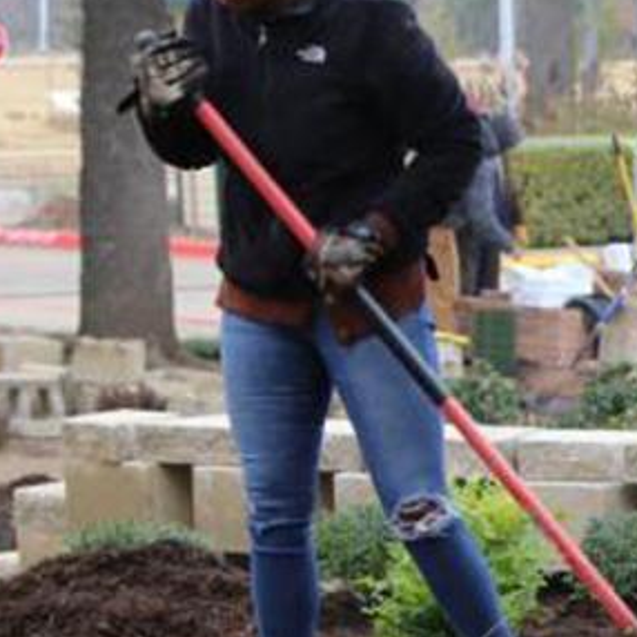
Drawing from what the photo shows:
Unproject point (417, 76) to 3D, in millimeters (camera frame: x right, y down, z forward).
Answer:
(186, -454, 5769)

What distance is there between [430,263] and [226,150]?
568mm

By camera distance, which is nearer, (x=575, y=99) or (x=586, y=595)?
(x=586, y=595)

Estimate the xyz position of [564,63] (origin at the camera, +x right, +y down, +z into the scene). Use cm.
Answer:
(343, -355, 4288)

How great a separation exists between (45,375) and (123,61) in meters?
2.84

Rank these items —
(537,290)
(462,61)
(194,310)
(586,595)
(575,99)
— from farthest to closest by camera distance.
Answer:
1. (462,61)
2. (575,99)
3. (194,310)
4. (537,290)
5. (586,595)

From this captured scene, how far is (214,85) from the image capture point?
593 cm

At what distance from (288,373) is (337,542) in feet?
6.27

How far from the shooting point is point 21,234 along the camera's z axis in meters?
31.1

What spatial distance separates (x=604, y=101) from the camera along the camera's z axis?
3611 centimetres

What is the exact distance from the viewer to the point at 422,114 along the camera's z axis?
19.1ft

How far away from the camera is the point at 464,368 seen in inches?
545

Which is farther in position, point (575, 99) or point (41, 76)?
point (41, 76)

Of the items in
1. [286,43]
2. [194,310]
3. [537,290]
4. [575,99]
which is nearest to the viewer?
[286,43]

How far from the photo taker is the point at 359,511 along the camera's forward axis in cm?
804

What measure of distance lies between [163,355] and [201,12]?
10770mm

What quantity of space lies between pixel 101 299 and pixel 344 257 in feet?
36.8

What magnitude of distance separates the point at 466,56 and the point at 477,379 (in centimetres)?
5349

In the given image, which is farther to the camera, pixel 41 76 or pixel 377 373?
pixel 41 76

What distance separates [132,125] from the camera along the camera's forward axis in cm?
1717

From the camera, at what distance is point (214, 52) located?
19.5ft

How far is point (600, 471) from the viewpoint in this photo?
808 centimetres

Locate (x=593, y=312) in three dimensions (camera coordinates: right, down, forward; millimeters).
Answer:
(1351, -26, 15056)
